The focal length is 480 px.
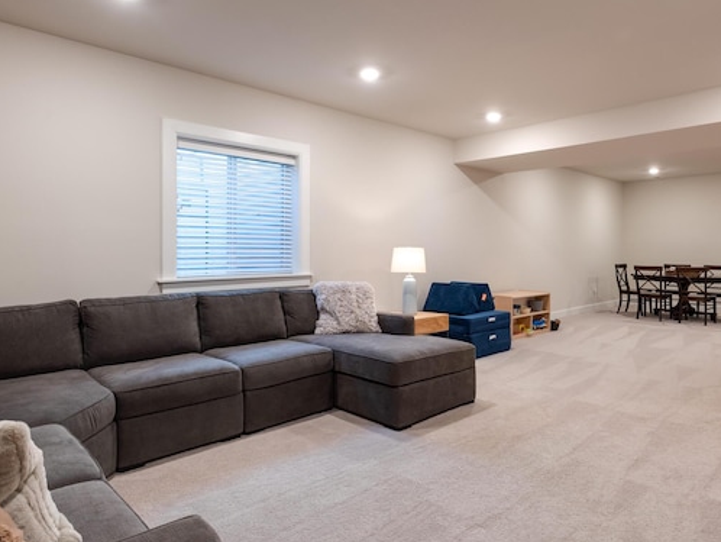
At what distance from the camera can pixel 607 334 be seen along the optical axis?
6511 millimetres

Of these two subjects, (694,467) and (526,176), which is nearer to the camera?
(694,467)

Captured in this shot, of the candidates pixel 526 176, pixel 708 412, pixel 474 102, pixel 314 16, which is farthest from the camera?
pixel 526 176

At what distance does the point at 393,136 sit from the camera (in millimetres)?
5207

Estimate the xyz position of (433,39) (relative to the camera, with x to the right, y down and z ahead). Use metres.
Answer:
(0.49, -1.56, 3.11)

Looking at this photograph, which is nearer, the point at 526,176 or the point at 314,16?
the point at 314,16

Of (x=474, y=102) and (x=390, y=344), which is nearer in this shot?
(x=390, y=344)

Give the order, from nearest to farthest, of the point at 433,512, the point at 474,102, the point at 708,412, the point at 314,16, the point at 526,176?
the point at 433,512 < the point at 314,16 < the point at 708,412 < the point at 474,102 < the point at 526,176

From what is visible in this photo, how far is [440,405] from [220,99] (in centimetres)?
296

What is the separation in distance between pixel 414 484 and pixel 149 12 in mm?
3029

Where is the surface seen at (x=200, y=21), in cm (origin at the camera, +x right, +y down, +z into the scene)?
(-98, -154, 289)

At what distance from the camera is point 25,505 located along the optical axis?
1.08 metres

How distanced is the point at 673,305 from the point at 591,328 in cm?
343

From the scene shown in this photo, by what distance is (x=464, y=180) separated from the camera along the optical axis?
610 centimetres

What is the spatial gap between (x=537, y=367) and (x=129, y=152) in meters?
4.09

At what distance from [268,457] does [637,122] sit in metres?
4.27

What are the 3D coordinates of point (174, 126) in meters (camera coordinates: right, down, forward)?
(-1.41, -1.10, 3.63)

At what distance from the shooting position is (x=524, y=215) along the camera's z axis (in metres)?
7.13

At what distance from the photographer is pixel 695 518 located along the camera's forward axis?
212 centimetres

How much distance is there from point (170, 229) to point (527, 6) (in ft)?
9.42

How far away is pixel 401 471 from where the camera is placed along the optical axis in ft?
8.51

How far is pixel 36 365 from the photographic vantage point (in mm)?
2798

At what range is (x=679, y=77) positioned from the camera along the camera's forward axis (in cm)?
366
